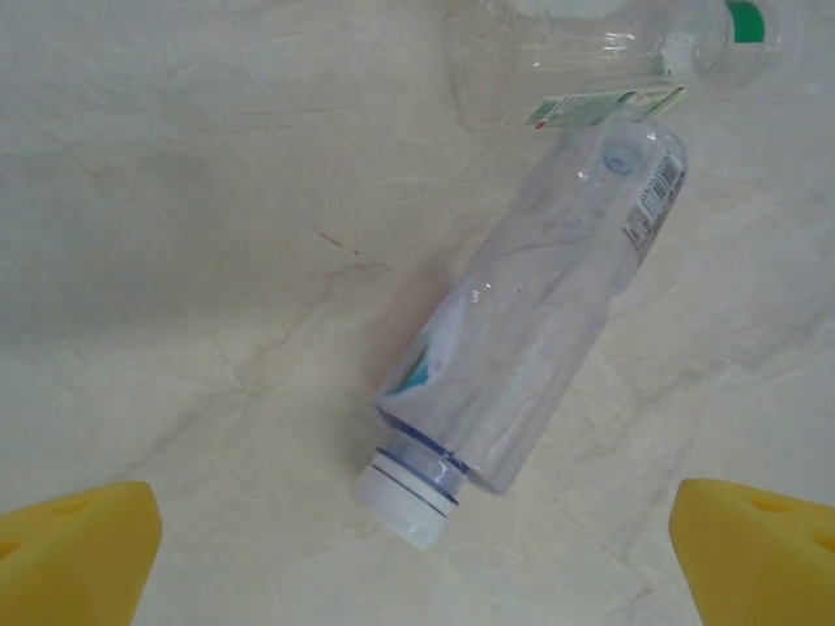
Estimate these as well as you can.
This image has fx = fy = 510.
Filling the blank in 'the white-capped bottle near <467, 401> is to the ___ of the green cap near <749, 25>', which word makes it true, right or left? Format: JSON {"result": "left"}
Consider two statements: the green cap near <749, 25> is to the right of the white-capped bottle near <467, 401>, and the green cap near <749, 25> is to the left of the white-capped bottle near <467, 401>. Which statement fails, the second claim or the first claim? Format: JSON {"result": "the second claim"}
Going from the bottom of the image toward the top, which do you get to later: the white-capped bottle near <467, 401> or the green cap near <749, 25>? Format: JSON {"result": "the green cap"}
